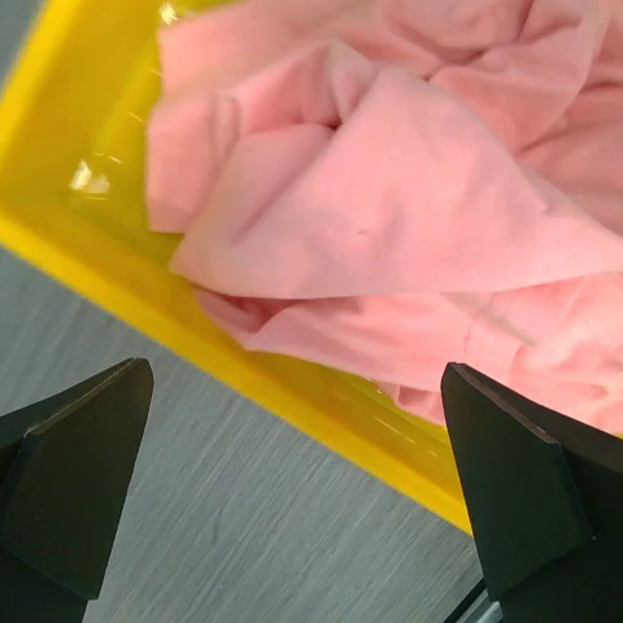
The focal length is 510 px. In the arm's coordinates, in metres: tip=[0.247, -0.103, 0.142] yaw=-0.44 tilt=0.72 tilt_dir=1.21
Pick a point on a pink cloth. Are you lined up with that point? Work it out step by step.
Pink cloth: pixel (408, 187)
Where the gripper would land if lowered vertically: (307, 325)
Gap right in the picture ≈ 0.038 m
Gap up in the picture ≈ 0.056 m
Picture right, in the arm's axes = (cos(yaw), sin(yaw)) = (cos(-0.44), sin(-0.44)) = (0.905, -0.426)
Picture up, in the arm's axes = (-sin(yaw), cos(yaw)) = (0.426, 0.905)
Move = gap right * picture right + gap up * picture up = 0.038 * (0.905, -0.426) + 0.056 * (0.426, 0.905) = (0.058, 0.034) m
Goal = tip + move = (0.247, -0.103) + (0.058, 0.034) = (0.305, -0.069) m
Length of the move = sqrt(0.058^2 + 0.034^2) = 0.067 m
Lined up (within 0.02 m)? 0.067 >= 0.02, so no
